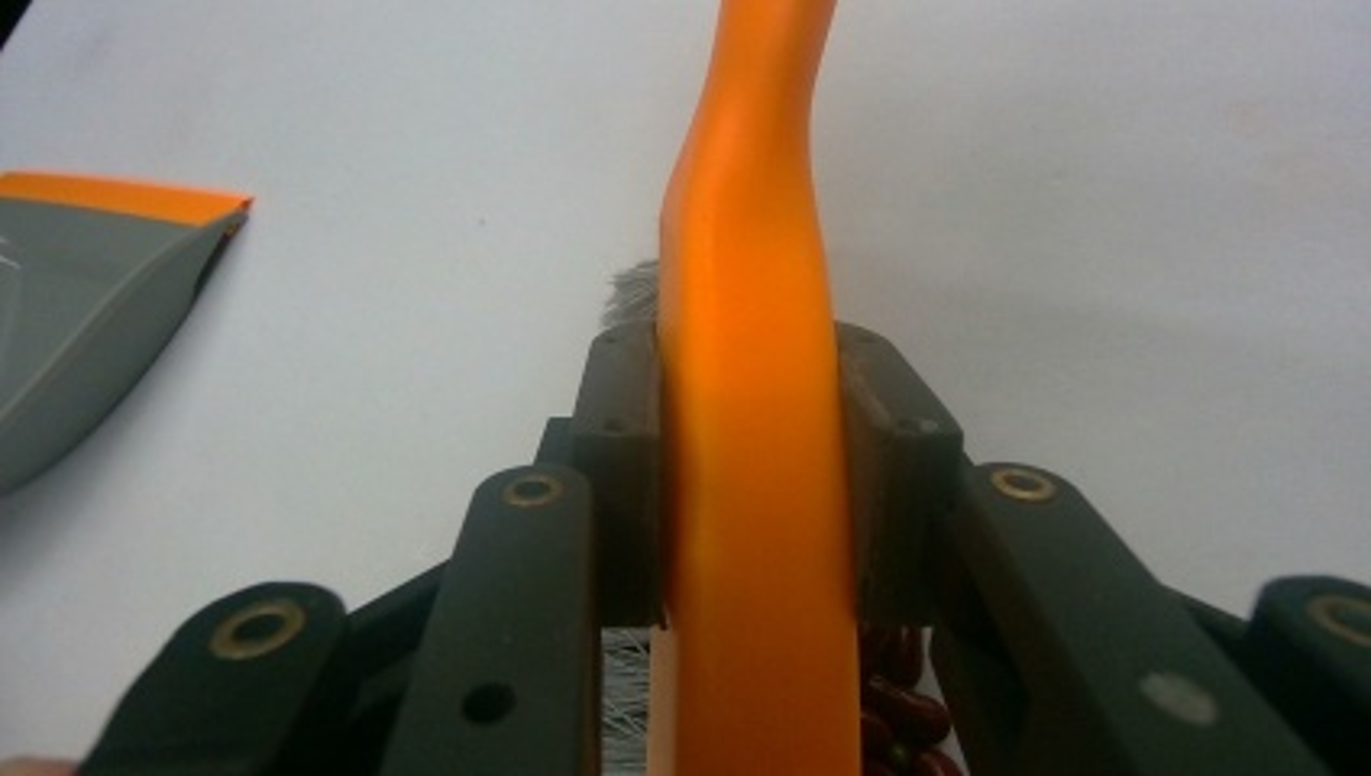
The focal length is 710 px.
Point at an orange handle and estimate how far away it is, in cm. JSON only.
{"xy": [755, 654], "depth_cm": 7.6}
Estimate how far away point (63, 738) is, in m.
0.189
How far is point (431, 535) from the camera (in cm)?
16.6
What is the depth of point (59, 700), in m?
0.194
